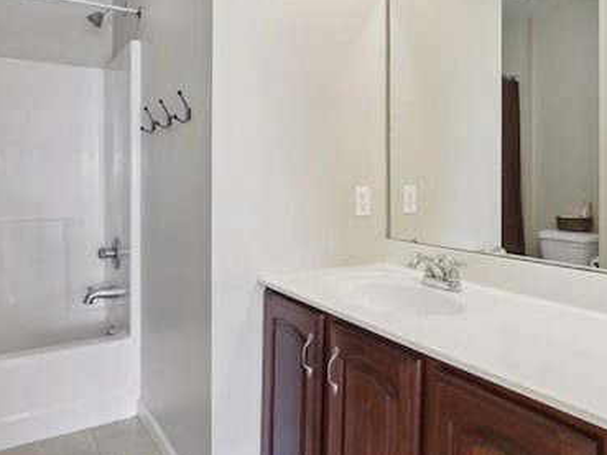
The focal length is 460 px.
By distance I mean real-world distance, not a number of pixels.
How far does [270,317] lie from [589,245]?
1031 mm

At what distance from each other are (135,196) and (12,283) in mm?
1028

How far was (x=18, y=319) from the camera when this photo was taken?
9.20 feet

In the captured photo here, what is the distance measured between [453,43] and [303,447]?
1489mm

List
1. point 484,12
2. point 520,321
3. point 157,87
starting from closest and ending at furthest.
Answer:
point 520,321, point 484,12, point 157,87

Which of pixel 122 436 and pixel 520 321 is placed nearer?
pixel 520 321

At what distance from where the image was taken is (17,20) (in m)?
2.79

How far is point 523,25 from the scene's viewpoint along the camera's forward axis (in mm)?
1380

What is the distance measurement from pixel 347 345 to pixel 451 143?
0.89 m

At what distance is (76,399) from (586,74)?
8.32 feet

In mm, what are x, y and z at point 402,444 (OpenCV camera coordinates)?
(229, 488, 1078)

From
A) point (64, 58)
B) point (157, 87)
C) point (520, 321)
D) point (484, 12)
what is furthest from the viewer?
point (64, 58)

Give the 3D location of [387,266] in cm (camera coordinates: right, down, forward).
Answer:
(35, 16, 188)

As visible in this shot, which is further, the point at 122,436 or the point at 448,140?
the point at 122,436

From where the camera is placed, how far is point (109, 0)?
116 inches

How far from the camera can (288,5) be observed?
1622mm

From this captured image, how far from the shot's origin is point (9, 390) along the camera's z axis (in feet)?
7.27

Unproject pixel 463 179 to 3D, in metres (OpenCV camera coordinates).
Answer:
(0.60, -0.18, 1.66)

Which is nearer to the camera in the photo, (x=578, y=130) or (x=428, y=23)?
(x=578, y=130)

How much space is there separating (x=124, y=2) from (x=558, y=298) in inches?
108

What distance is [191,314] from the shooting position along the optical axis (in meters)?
1.79

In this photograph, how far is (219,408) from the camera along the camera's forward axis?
5.42 feet

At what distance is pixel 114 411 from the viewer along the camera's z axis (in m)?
2.45
